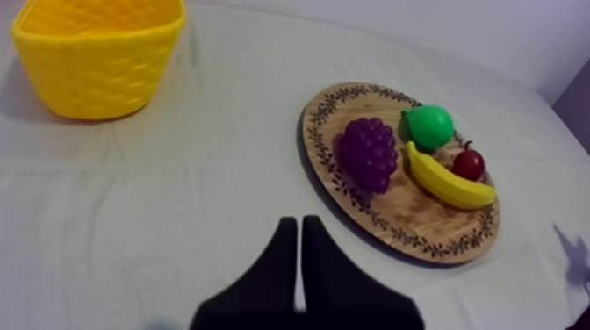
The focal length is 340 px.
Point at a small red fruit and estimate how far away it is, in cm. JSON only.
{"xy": [468, 164], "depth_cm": 45.4}
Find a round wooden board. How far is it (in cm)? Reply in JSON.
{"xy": [421, 234], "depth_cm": 37.4}
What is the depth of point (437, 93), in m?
0.676
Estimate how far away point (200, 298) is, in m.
0.257
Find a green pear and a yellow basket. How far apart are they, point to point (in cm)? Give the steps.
Green pear: at (430, 125), depth ≈ 46.3 cm
Yellow basket: at (97, 53), depth ≈ 26.4 cm
Gap in the image plane ≈ 38.2 cm
Depth gap = 46.3 − 26.4 = 19.9 cm
Distance = √(gap in the image plane² + depth gap²) = √(38.2² + 19.9²) = 43.1 cm
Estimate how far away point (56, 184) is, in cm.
27.6
